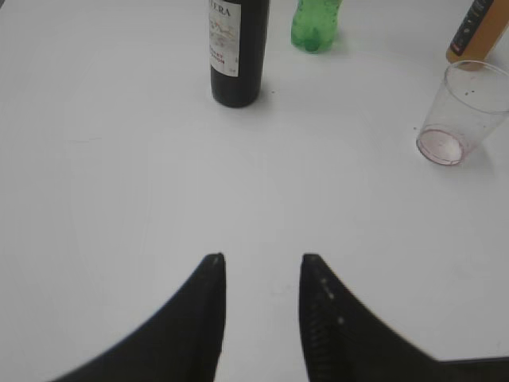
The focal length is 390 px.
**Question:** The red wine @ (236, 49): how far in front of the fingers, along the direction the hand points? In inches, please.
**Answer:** 12.4 in more.

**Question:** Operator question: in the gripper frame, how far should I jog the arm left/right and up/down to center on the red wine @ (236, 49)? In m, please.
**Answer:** Move 0.025 m to the left and 0.057 m up.

